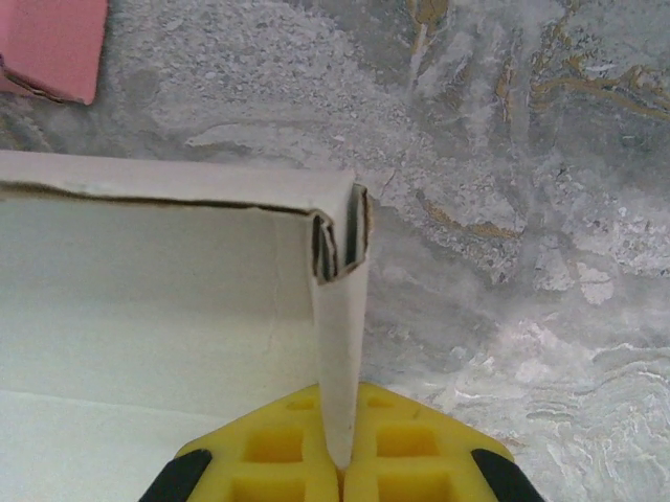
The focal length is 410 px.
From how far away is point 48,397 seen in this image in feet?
0.47

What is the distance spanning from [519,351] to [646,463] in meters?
0.07

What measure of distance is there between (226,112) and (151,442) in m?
0.12

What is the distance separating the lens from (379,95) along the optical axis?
140mm

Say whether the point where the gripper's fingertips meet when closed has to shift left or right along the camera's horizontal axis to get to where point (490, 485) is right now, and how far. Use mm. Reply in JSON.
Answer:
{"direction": "right", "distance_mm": 20}

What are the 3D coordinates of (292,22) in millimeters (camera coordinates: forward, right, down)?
(138, -15, -78)

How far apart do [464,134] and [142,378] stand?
139 mm

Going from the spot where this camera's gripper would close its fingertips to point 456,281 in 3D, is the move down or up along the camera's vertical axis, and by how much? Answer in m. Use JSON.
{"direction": "up", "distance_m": 0.025}

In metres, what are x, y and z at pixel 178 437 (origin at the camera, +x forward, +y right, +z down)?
(0.145, -0.056, 0.066)

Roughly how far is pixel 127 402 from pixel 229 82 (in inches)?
4.60

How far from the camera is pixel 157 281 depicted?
13.1 centimetres

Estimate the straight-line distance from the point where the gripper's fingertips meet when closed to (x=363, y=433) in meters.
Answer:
0.02

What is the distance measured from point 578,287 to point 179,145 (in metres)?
0.15

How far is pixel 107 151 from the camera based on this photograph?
0.14m

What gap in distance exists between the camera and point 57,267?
132 millimetres

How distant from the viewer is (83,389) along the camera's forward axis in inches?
5.60

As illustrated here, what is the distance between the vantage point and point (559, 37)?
140 mm

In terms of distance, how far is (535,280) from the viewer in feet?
0.48

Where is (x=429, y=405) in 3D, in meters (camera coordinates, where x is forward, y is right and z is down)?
(0.146, 0.034, 0.055)

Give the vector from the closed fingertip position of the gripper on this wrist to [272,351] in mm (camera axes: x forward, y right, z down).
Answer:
(40, -22, -3)

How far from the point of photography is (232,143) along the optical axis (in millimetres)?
139

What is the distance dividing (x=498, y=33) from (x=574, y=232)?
0.244 feet
